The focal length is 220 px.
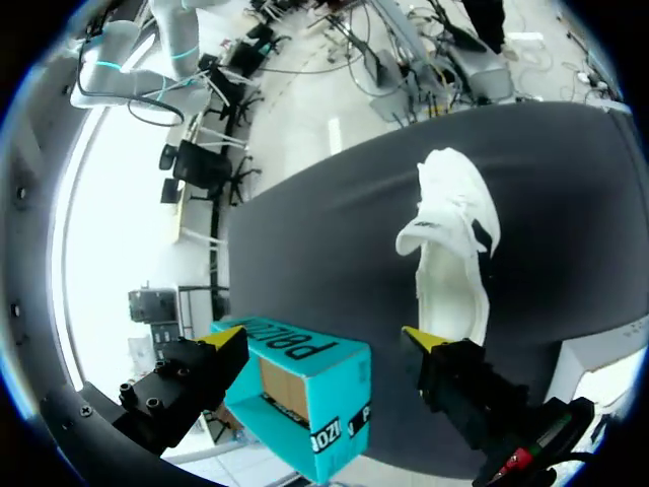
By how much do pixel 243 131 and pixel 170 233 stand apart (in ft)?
5.855

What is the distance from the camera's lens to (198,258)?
256.0 centimetres

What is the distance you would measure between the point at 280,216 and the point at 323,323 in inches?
11.63

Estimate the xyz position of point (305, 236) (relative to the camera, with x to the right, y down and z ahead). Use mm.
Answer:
(-47, -29, 482)

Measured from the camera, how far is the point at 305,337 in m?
0.409

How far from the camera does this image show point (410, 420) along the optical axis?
278 millimetres

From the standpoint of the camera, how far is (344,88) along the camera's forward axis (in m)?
1.436

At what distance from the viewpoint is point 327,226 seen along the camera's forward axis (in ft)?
1.446

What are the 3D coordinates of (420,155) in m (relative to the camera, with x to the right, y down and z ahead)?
(0.156, -0.157, 0.308)

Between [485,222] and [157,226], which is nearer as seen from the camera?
[485,222]

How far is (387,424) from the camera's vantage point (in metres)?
0.306

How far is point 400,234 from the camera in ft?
0.526

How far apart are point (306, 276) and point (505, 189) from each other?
1.376 ft

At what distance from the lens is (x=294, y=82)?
6.415 feet

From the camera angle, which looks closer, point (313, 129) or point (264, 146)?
point (313, 129)

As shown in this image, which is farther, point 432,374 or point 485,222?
point 485,222

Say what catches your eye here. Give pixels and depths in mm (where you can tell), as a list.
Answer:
- shoe (454,244): 141 mm
- teal shoebox (304,391)

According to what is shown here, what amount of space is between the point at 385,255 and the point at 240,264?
532 mm
